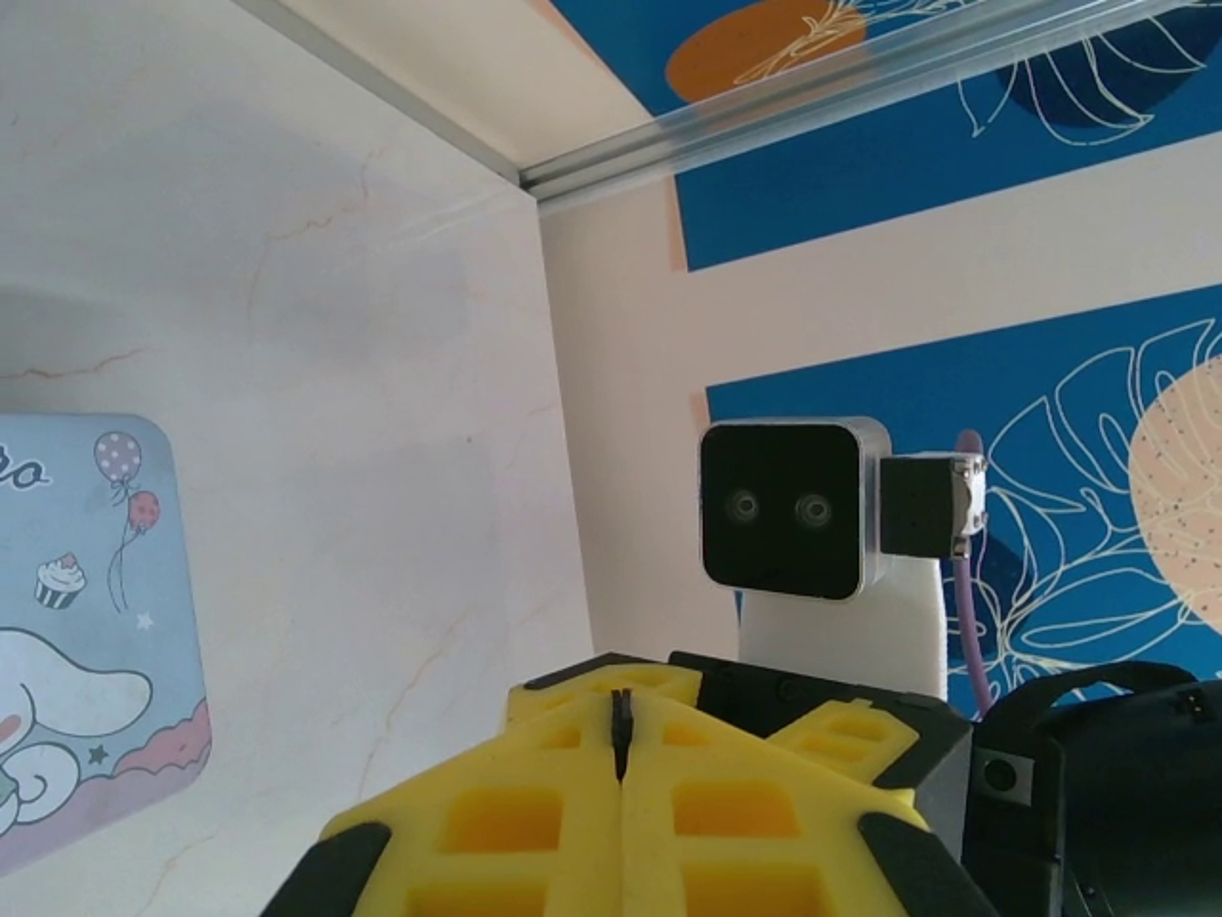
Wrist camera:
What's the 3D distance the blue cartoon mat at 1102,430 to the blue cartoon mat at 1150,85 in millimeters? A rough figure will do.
265 mm
